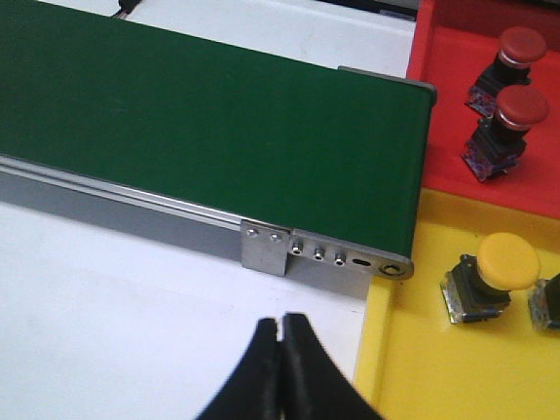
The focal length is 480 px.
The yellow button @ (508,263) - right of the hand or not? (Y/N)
Y
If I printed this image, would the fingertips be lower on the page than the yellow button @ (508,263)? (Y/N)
Y
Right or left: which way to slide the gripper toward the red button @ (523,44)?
Right
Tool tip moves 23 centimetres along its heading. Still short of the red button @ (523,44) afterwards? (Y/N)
Y
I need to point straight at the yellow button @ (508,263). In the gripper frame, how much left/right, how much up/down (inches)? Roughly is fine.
5 inches to the right / 2 inches down
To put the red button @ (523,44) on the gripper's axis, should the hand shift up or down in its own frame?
Up
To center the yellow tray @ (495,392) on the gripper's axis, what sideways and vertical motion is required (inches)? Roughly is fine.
5 inches to the right / 6 inches down
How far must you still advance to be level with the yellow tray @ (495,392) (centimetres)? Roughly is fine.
About 16 centimetres
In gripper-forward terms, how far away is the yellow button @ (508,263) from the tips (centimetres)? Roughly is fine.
About 16 centimetres
